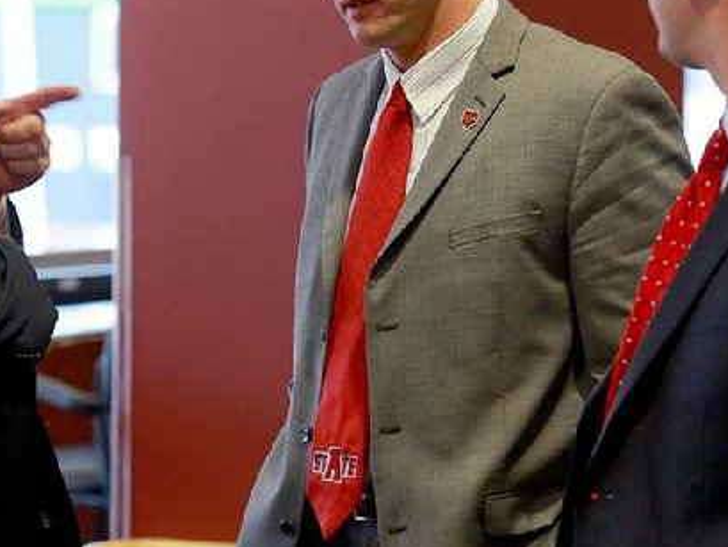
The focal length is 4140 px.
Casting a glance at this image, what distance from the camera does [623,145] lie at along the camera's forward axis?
4.65m

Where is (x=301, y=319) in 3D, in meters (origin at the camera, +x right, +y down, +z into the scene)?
(-0.07, 0.06, 4.97)

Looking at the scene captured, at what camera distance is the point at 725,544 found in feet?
10.9

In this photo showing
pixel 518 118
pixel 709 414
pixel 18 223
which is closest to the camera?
pixel 709 414

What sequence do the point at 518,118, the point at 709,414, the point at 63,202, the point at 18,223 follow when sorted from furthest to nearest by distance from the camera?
the point at 63,202, the point at 18,223, the point at 518,118, the point at 709,414

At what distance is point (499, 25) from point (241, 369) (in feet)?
8.30

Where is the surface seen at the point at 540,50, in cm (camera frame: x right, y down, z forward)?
(21, -26, 483)

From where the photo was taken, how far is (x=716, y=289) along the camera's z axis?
3346mm

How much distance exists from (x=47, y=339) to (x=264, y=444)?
239 centimetres

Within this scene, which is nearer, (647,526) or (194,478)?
(647,526)

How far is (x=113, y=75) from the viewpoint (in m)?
16.2

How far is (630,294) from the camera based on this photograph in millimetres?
4524

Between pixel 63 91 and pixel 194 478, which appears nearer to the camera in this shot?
pixel 63 91

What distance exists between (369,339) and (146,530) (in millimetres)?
2867

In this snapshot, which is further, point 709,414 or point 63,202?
point 63,202

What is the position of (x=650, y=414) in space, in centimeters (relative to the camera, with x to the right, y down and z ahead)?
(24, 12, 346)

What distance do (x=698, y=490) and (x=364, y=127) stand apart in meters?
1.76

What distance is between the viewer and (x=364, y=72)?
516 cm

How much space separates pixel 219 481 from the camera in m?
7.42

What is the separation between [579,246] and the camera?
459 cm

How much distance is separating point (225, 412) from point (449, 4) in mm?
2608

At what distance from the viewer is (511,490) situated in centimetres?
460

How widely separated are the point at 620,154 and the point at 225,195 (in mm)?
2669
